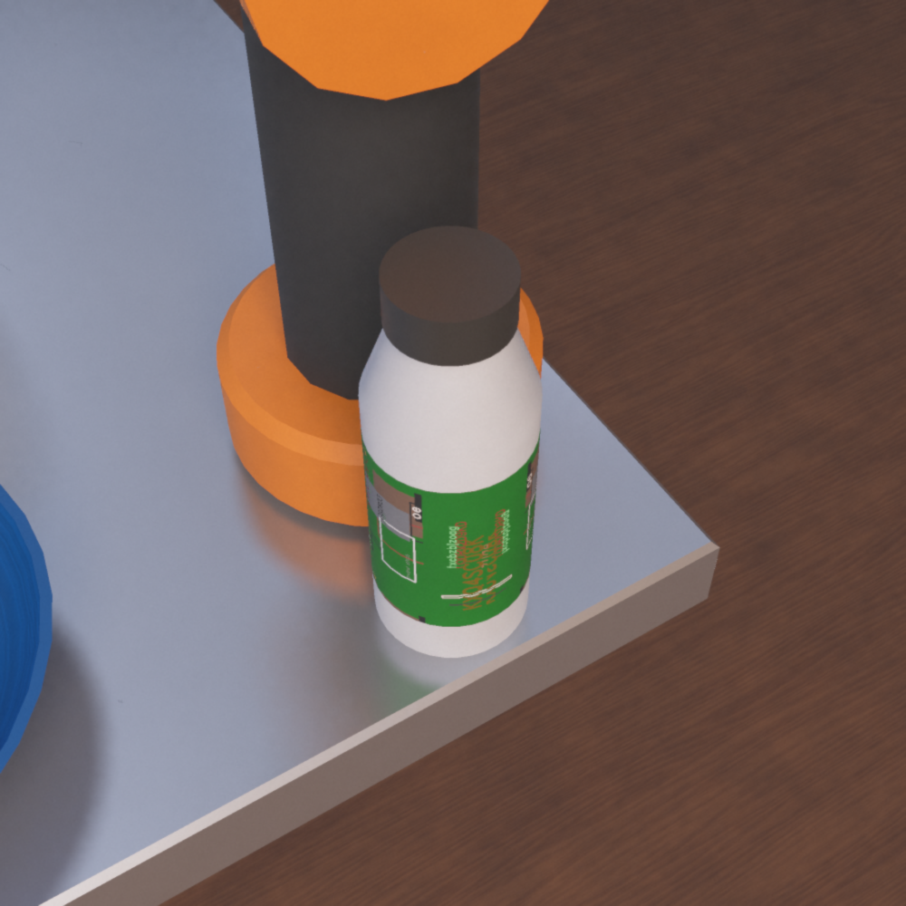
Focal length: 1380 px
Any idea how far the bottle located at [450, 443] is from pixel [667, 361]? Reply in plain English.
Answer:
About 52.1 in, straight-line.
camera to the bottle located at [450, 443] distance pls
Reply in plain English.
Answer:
Close to 12.0 in.
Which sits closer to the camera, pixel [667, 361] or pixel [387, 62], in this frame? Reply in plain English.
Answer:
Pixel [387, 62], by the look of it.
